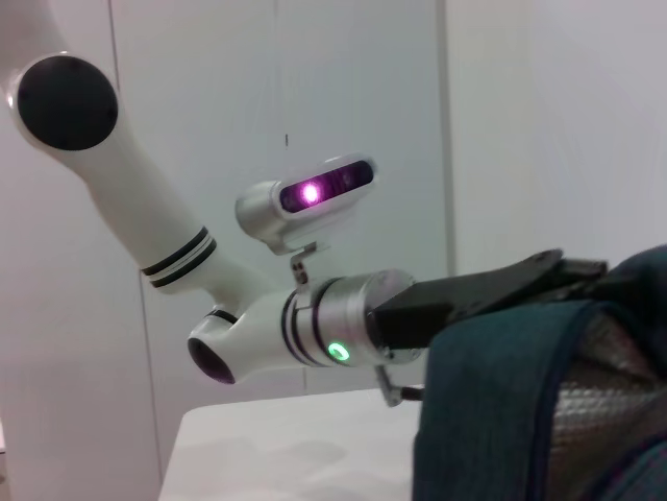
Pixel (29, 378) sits 4.0 ft from the camera.
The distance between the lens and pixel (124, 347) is 4.0 ft.
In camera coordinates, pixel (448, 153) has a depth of 4.1 ft.
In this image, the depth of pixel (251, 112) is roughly 4.0 ft.
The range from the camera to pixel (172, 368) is 4.1 ft.
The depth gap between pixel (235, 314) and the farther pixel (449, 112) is 2.5 ft.
